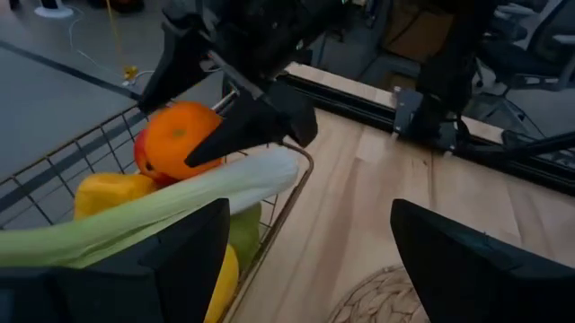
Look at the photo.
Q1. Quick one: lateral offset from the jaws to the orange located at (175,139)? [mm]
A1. left by 109

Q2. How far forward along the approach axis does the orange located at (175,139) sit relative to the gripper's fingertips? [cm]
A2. 14.7

